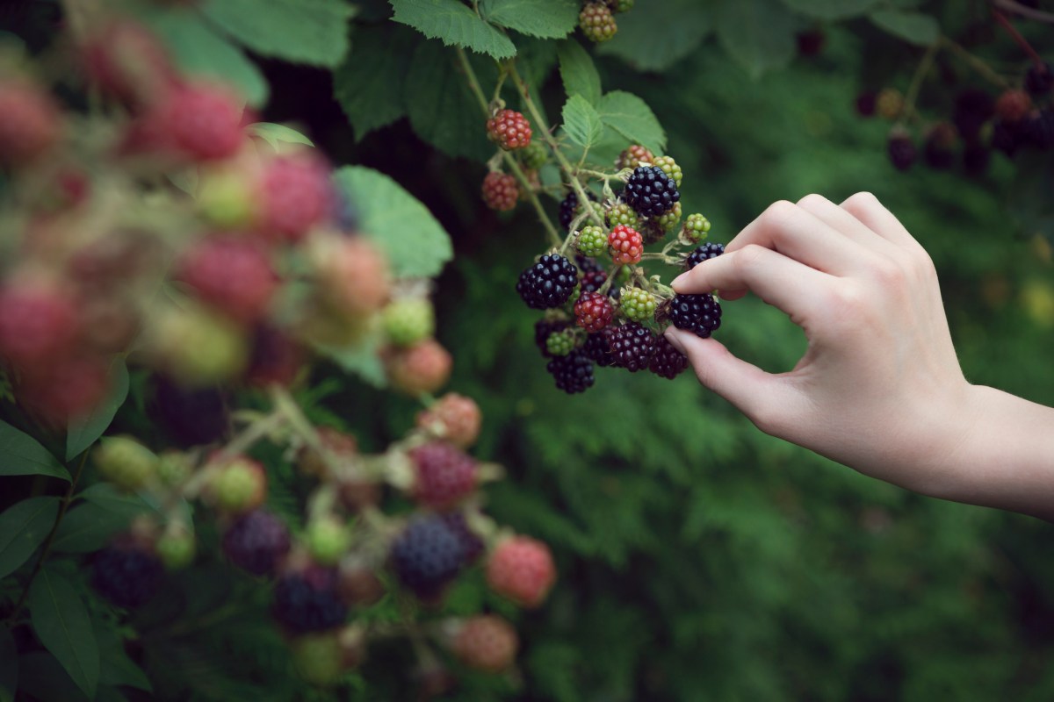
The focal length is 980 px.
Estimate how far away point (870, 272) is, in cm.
32.9
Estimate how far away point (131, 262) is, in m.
0.19
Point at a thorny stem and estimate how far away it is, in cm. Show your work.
Location: (504, 154)
Opposite edges: (458, 46), (557, 244)
Apparent size = √((557 − 458)² + (244 − 46)²) = 221 px
Physical size ≈ 8.0 cm
Depth = focal length × physical size ÷ apparent size = 980 × 8.0 ÷ 221 = 35.5 cm
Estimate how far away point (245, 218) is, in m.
0.19
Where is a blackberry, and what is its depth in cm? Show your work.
Location: (428, 555)
Opposite edges: (417, 595), (438, 516)
Apparent size = √((438 − 417)² + (595 − 516)²) = 82 px
Physical size ≈ 2.1 cm
Depth = focal length × physical size ÷ apparent size = 980 × 2.1 ÷ 82 = 25.1 cm
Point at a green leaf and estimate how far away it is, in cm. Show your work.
Location: (396, 222)
Opposite edges: (344, 167), (441, 269)
Apparent size = √((441 − 344)² + (269 − 167)²) = 141 px
Physical size ≈ 3.5 cm
Depth = focal length × physical size ÷ apparent size = 980 × 3.5 ÷ 141 = 24.3 cm
